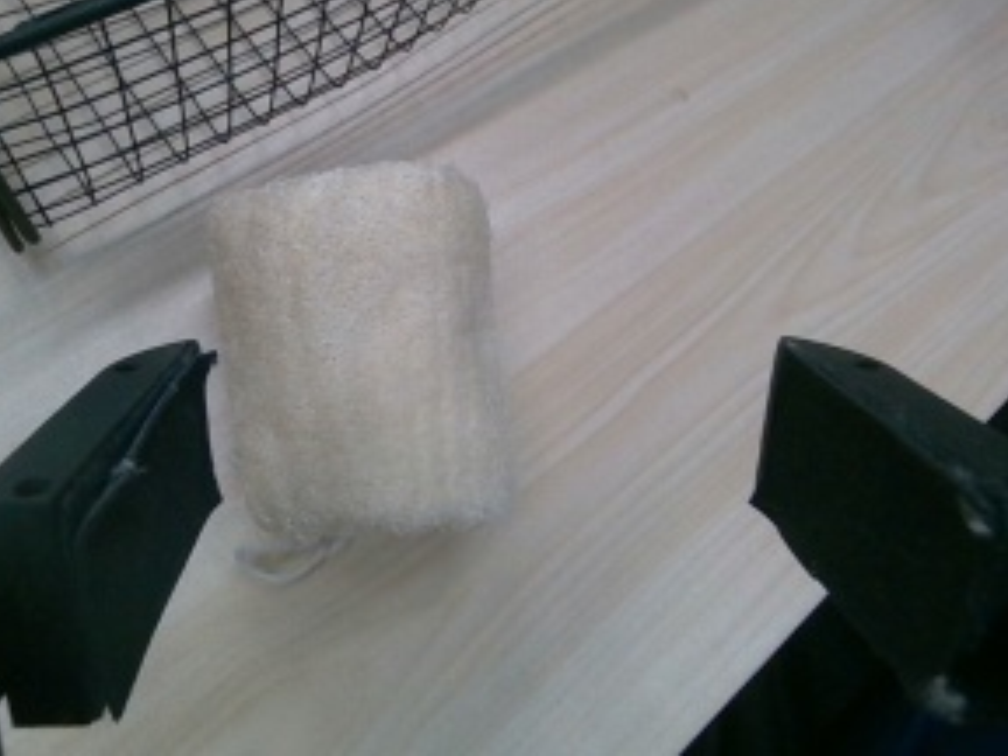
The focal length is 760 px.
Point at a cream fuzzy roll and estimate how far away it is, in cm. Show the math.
Pixel: (365, 379)
Opposite edges: (343, 172), (376, 527)
Size in pixels = sqrt((376 - 343)^2 + (527 - 172)^2) = 357 px
Actual size: about 7.1 cm
Distance = focal length * actual size / size in pixels = 760 * 7.1 / 357 = 15.1 cm
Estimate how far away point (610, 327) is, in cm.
23.4
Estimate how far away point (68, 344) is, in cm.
19.7
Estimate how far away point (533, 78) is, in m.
0.251
